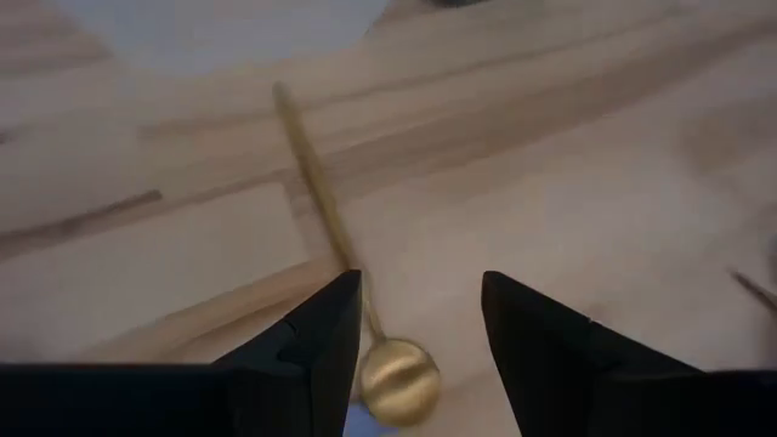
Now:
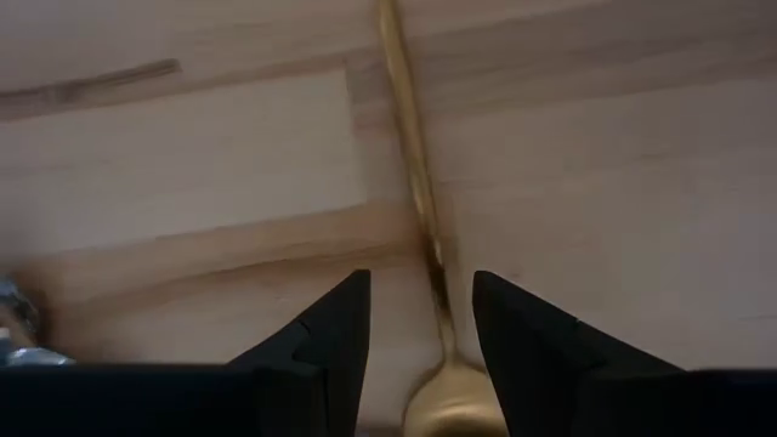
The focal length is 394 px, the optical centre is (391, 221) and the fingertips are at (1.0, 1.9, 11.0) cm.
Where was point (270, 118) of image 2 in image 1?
[234, 218]
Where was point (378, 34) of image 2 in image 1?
[296, 158]
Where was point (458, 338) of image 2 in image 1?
[381, 323]
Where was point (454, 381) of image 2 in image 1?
[385, 350]
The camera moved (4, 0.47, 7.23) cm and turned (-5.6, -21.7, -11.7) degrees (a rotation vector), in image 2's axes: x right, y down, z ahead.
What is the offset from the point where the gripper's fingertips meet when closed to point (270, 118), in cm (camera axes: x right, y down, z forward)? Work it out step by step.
Match in image 1: (234, 218)
Lens distortion: small
Corrected for the turn = (234, 218) rotated by (5.6, 21.7, 11.7) degrees = (397, 166)
Disparity in x = 397 - 270 = 127 px
Pixels from centre = 397 - 391 = 6 px
Depth = (focal length * move right - pixels from centre * move ahead) / disparity = (394 * 4 - 6 * 7.23) / 127 = (1576 - 43.38) / 127 = 1532.62 / 127 = 12.1 cm
Right of the camera = (x - centre x) * depth / focal length = (270 - 391) * 12.1 / 394 = -3.7 cm
Down from the camera = (y - centre y) * depth / focal length = (118 - 221) * 12.1 / 394 = -3.2 cm
From the fingertips = (right, down, depth) - fingertips = (-3.7, -3.2, 12.1) - (1.0, 1.9, 11.0) = (-4.7, -5.1, 1.1) cm
Would the fingertips close on that exact spot? no
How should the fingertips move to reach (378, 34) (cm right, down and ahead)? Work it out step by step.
Match in image 1: (296, 158)
Lens distortion: small
Corrected for the turn = (296, 158) rotated by (5.6, 21.7, 11.7) degrees = (465, 116)
Disparity in x = 465 - 378 = 87 px
Pixels from centre = 465 - 391 = 74 px
Depth = (focal length * move right - pixels from centre * move ahead) / disparity = (394 * 4 - 74 * 7.23) / 87 = (1576 - 535.02) / 87 = 1040.98 / 87 = 12.0 cm
Right of the camera = (x - centre x) * depth / focal length = (378 - 391) * 12.0 / 394 = -0.4 cm
Down from the camera = (y - centre y) * depth / focal length = (34 - 221) * 12.0 / 394 = -5.7 cm
From the fingertips = (right, down, depth) - fingertips = (-0.4, -5.7, 12.0) - (1.0, 1.9, 11.0) = (-1.4, -7.6, 1.0) cm
Would the fingertips close on that exact spot? no
